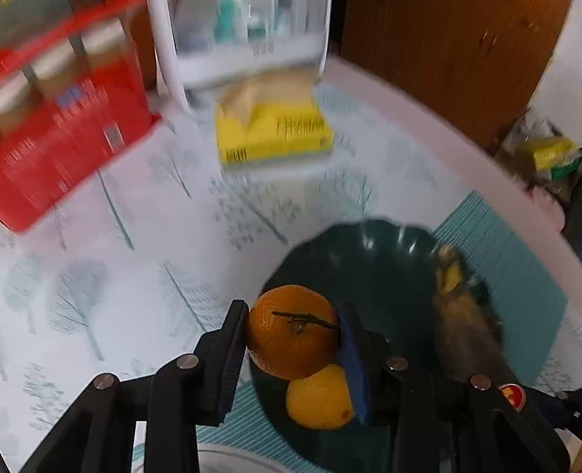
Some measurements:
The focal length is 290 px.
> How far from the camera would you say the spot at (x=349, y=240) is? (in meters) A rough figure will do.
0.27 m.
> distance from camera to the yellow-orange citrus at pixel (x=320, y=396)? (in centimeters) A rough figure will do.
17 cm.
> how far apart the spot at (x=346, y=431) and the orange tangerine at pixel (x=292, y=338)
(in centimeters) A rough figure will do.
15 cm.
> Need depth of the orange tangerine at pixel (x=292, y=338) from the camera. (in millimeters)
99 mm.
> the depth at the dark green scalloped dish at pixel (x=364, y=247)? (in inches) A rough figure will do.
11 in.
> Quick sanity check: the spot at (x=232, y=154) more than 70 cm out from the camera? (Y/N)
N.
